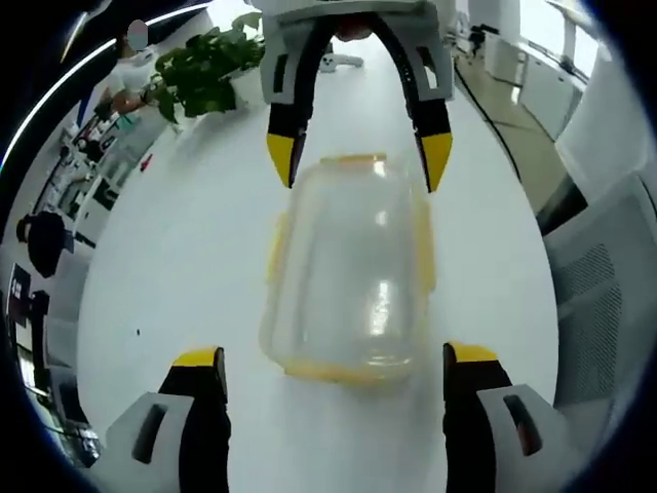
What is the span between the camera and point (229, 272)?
0.805 feet

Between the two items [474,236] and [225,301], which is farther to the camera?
[225,301]

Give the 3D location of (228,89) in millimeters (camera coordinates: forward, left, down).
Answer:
(367, 249, -371)

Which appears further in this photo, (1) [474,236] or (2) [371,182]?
(2) [371,182]

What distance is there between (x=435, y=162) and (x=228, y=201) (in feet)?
0.96

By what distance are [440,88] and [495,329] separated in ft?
0.68

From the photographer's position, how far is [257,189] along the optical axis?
11.82 inches

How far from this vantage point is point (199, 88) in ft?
1.08

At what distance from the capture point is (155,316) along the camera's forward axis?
24.0cm

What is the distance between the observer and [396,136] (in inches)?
11.60

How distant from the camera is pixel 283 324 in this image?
20.5 centimetres

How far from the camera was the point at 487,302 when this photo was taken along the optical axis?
17.1 cm

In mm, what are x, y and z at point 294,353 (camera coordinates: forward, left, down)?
(189, 39, 102)

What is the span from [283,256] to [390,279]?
118mm

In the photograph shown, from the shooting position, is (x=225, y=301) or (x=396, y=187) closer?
(x=225, y=301)

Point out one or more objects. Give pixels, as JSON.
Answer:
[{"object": "green plant", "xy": [208, 71]}, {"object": "clear box", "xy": [349, 270]}]

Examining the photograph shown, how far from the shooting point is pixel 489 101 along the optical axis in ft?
5.27

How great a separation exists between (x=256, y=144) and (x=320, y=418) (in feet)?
1.42
